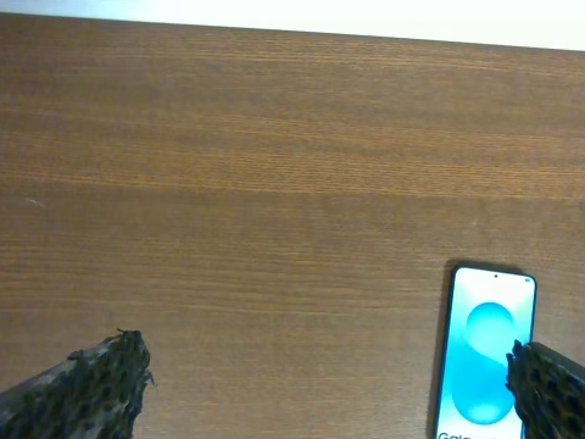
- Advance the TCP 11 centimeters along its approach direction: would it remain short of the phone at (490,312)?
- yes
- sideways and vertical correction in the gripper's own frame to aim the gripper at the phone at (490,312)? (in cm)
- It's 13.5 centimeters right and 15.2 centimeters down in the gripper's frame.
